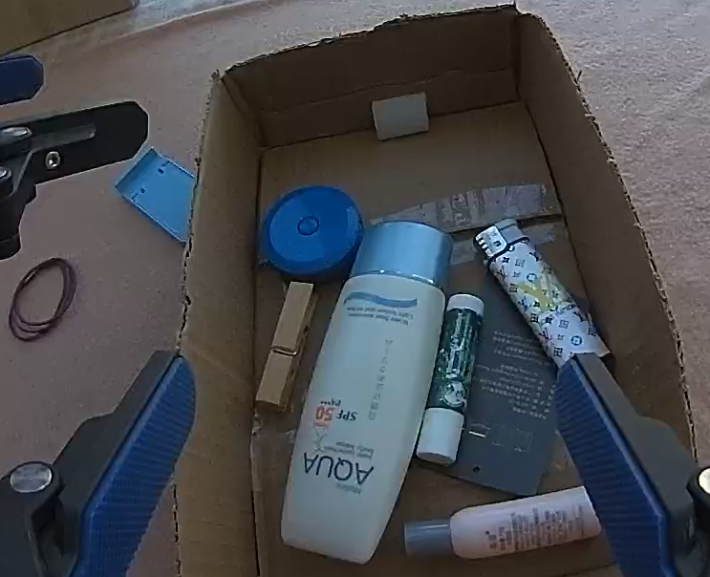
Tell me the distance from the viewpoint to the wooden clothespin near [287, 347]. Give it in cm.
The wooden clothespin near [287, 347] sits about 26.0 cm away.
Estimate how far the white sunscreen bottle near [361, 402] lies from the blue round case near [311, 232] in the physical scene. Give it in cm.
9.4 cm
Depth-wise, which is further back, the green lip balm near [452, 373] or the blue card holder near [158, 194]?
My answer is the blue card holder.
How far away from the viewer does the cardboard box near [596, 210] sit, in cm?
23.0 cm, roughly.
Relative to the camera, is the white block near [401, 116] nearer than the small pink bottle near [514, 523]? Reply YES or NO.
NO.
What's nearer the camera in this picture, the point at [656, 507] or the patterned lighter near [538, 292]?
The point at [656, 507] is nearer.
